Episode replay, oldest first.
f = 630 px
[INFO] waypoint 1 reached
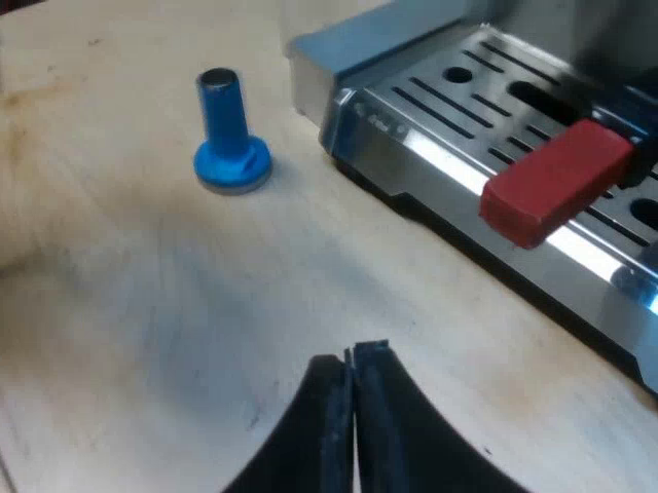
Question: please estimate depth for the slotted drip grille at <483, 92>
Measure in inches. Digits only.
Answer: 15.1

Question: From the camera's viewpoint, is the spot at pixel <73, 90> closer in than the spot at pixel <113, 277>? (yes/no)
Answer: No.

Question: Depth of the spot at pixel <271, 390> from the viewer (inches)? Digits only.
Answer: 12.3

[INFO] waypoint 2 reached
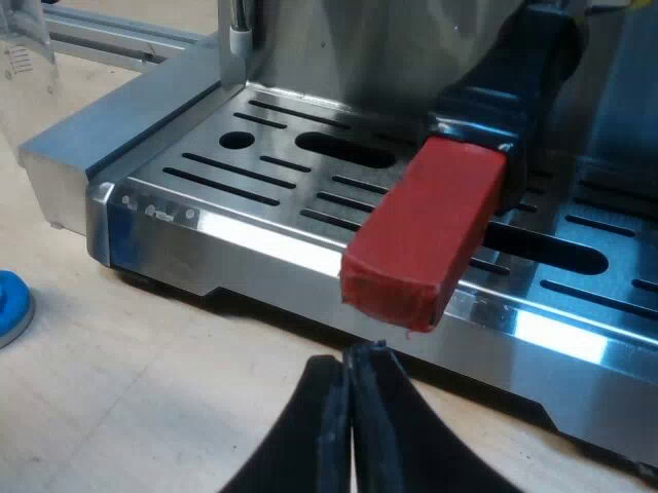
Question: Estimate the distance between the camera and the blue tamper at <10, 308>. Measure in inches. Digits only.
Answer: 12.0

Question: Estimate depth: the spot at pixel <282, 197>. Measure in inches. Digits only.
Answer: 11.7

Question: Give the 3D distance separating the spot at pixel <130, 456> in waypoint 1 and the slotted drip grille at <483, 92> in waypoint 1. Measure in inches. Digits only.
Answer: 11.1

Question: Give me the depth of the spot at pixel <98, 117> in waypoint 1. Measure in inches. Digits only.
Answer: 18.3

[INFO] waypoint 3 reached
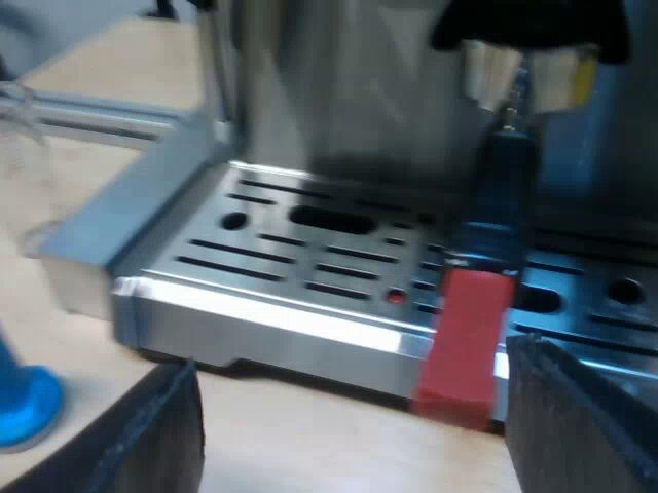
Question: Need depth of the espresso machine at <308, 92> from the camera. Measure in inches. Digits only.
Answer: 14.9

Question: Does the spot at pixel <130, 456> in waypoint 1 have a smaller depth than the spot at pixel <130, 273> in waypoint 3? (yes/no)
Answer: Yes.

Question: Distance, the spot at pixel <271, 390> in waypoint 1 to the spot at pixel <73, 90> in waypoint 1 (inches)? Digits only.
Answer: 12.3

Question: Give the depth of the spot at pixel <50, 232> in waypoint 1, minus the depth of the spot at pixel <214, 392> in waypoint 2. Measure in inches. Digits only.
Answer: 4.1

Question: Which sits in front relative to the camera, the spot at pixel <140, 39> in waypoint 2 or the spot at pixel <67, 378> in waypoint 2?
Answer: spot at pixel <67, 378> in waypoint 2

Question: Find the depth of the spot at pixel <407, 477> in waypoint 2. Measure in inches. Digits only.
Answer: 2.8

